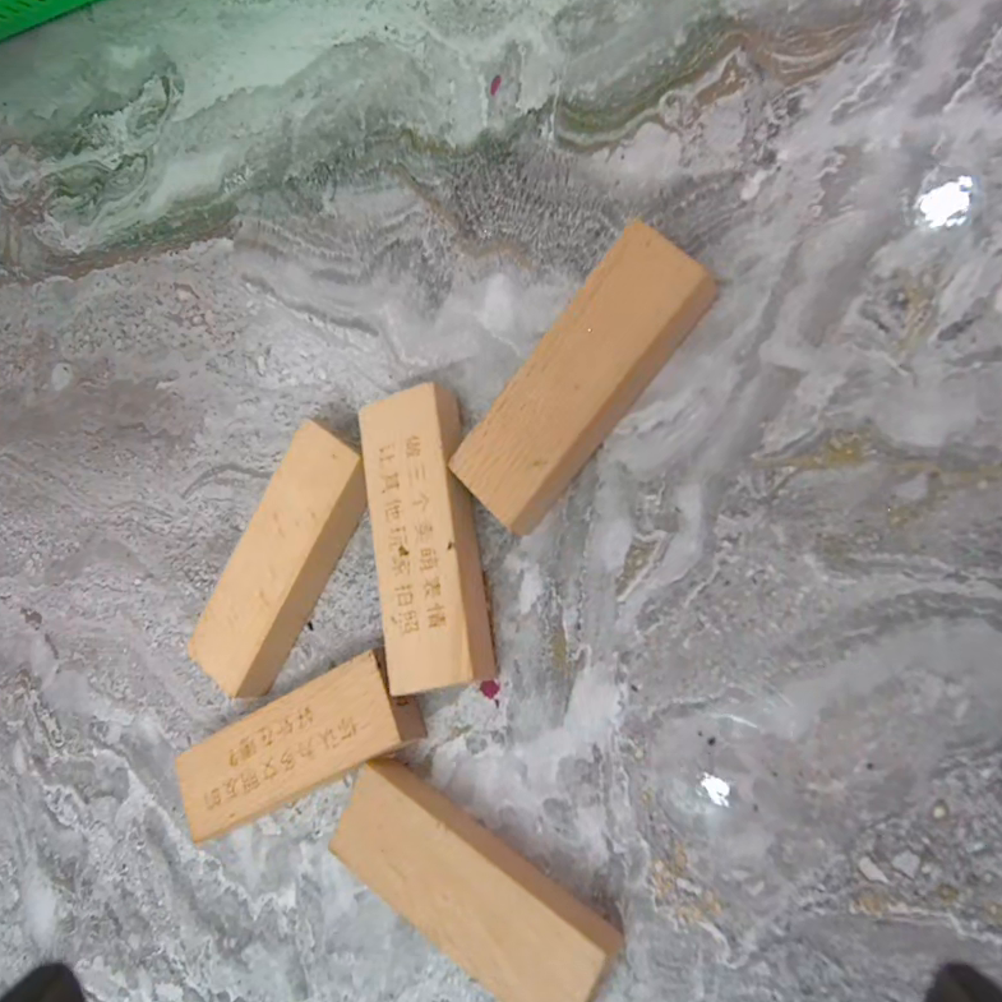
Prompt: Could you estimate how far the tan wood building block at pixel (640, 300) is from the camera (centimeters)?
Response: about 20.6cm

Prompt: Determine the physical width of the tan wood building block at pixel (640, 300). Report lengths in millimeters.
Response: about 27mm

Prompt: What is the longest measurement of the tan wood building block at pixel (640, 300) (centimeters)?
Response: about 7.3cm

